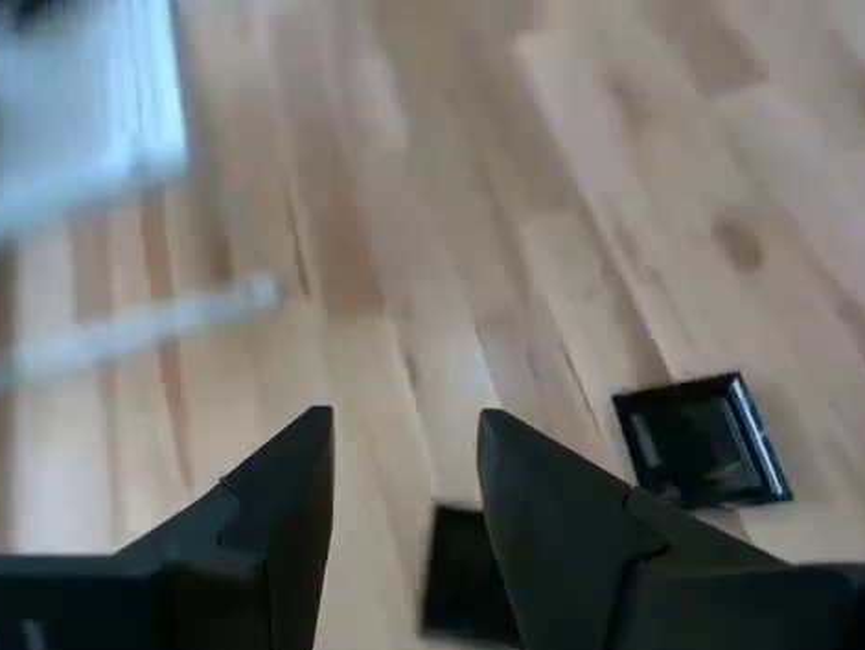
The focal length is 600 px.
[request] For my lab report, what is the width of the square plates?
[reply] 63 millimetres
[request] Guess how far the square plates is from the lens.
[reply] 285 millimetres
